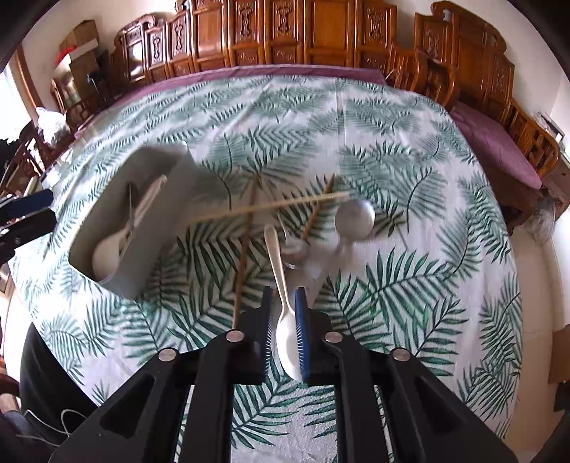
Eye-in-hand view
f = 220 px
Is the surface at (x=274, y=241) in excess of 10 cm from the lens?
Yes
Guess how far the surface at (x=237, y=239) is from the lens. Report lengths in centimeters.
23.6 cm
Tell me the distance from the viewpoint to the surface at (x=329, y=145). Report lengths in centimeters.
31.2 cm
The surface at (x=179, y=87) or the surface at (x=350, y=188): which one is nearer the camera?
The surface at (x=350, y=188)
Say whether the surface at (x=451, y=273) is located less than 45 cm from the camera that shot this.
Yes
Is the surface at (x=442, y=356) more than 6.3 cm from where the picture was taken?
Yes
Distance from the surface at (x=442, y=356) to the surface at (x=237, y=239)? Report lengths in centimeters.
25.3 cm
